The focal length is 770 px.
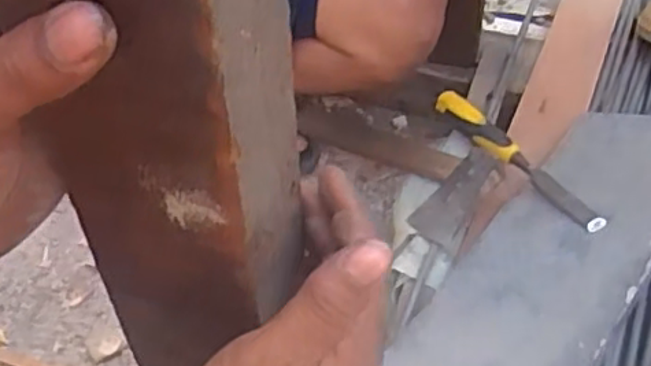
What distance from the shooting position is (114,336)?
85.0 centimetres

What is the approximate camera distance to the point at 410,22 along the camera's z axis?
770mm

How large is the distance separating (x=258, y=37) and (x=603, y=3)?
3.172 ft

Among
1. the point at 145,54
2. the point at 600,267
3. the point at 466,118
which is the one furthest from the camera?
the point at 466,118

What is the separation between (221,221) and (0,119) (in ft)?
0.263

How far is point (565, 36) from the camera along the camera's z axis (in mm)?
1068

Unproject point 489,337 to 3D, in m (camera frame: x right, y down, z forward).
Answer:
(0.143, 0.134, 0.673)

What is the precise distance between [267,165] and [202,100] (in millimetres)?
52

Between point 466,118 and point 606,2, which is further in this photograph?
point 606,2

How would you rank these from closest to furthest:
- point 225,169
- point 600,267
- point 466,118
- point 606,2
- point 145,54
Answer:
point 145,54 → point 225,169 → point 600,267 → point 466,118 → point 606,2

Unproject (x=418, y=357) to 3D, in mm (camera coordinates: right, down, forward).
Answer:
(81, 151, 672)

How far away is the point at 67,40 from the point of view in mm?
208

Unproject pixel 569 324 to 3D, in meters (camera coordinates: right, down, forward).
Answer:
(0.210, 0.121, 0.667)

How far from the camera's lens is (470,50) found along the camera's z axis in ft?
3.244

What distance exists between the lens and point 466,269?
756 millimetres

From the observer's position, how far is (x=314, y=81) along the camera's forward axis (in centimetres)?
83.5

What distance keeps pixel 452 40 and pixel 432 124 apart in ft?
0.418

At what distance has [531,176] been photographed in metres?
0.813

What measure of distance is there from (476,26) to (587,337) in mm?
454

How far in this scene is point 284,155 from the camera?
0.955 feet

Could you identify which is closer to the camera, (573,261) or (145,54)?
(145,54)

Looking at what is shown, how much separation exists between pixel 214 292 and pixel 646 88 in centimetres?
81.9
